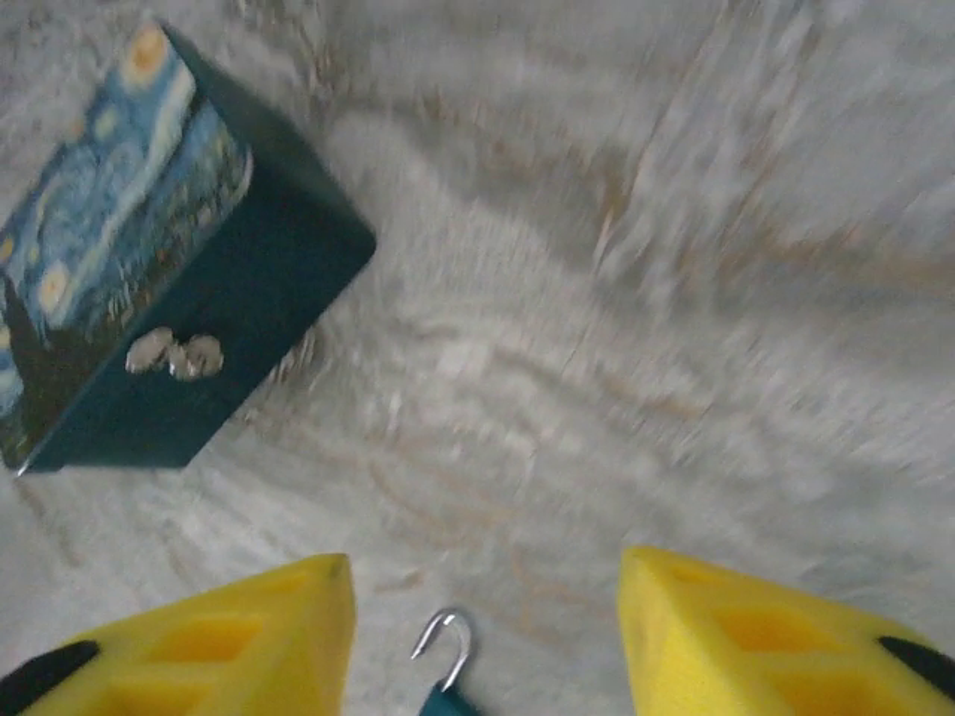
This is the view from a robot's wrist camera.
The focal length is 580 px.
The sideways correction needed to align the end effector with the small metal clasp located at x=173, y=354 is 0.13 m left.
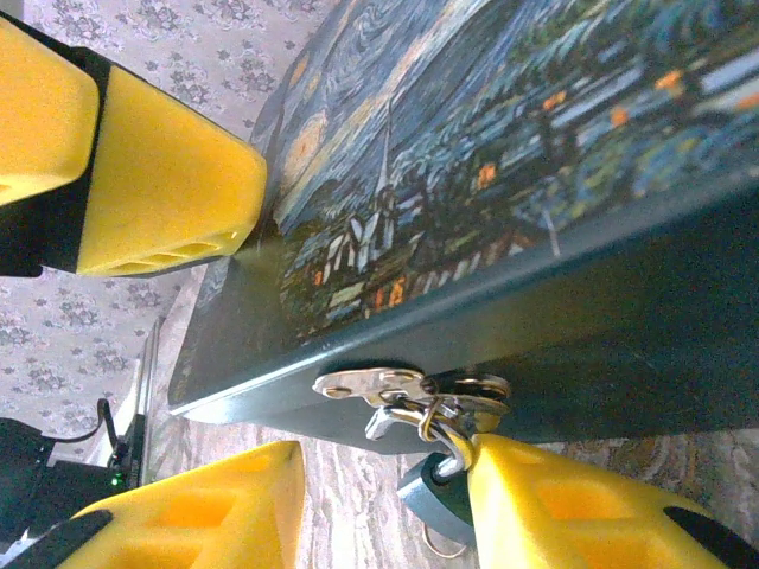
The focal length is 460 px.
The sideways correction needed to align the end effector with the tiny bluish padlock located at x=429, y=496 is 0.01 m right.
